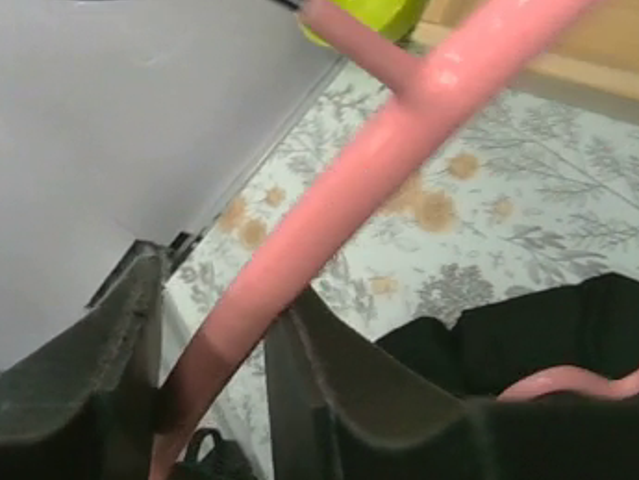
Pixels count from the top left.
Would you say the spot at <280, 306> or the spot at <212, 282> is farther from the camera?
The spot at <212, 282>
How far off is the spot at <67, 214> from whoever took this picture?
64.6 cm
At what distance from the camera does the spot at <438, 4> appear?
52.0 cm
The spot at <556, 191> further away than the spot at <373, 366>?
Yes
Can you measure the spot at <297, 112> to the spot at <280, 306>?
54.8 cm
